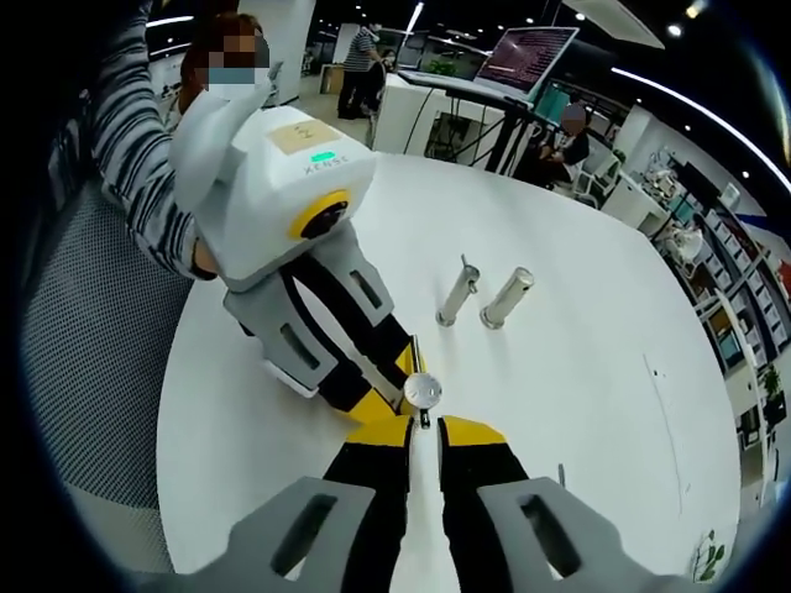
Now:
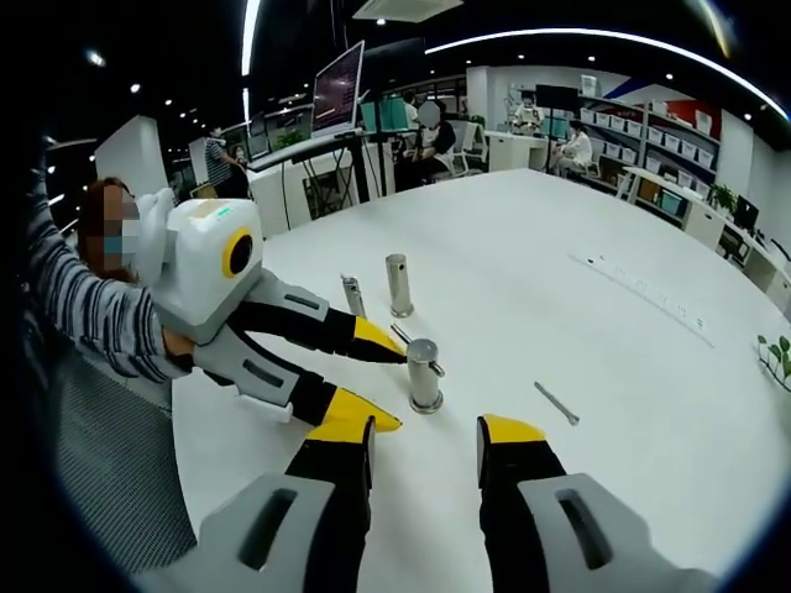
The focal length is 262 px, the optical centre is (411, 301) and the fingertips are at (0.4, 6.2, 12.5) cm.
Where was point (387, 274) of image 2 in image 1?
[506, 283]
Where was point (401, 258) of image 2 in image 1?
[529, 279]
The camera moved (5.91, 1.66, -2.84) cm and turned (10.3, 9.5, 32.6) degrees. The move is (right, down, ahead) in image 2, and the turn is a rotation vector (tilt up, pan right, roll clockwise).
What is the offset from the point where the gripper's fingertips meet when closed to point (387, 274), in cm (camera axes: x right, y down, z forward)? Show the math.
In image 1: (506, 283)
Lens distortion: small
Corrected for the turn = (506, 283) rotated by (-10.3, -9.5, -32.6) degrees = (450, 293)
Disparity in x = 450 − 387 = 63 px
Pixels from centre = 450 − 411 = 39 px
Depth = (focal length × move right − pixels from centre × move ahead) ÷ disparity = (262 × 5.91 − 39 × (-2.84)) ÷ 63 = (1548.42 − (-110.76)) ÷ 63 = 1659.18 ÷ 63 = 26.3 cm
Right of the camera = (x − centre x) × depth ÷ focal length = (387 − 411) × 26.3 ÷ 262 = -2.4 cm
Down from the camera = (y − centre y) × depth ÷ focal length = (274 − 301) × 26.3 ÷ 262 = -2.7 cm
Offset = (right, down, depth) − fingertips = (-2.4, -2.7, 26.3) − (0.4, 6.2, 12.5) = (-2.8, -8.9, 13.8) cm
Between the fingers? no
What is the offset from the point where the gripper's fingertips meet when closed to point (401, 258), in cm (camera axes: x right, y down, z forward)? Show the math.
In image 1: (529, 279)
Lens distortion: too large to triangulate
Depth ≈ 24.3 cm
Right of the camera = (x − centre x) × depth ÷ focal length = (401 − 411) × 24.3 ÷ 262 = -0.9 cm
Down from the camera = (y − centre y) × depth ÷ focal length = (258 − 301) × 24.3 ÷ 262 = -4.0 cm
Offset = (right, down, depth) − fingertips = (-0.9, -4.0, 24.3) − (0.4, 6.2, 12.5) = (-1.3, -10.2, 11.8) cm
Between the fingers? no
